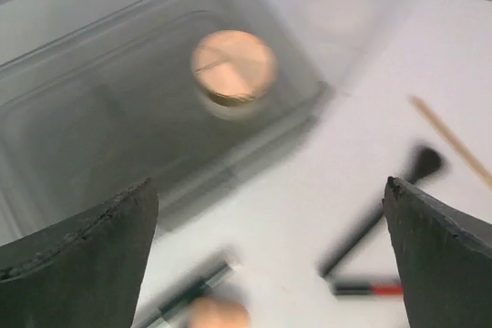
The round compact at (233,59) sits 0.29 m from the camera.
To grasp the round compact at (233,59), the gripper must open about 0.06 m.
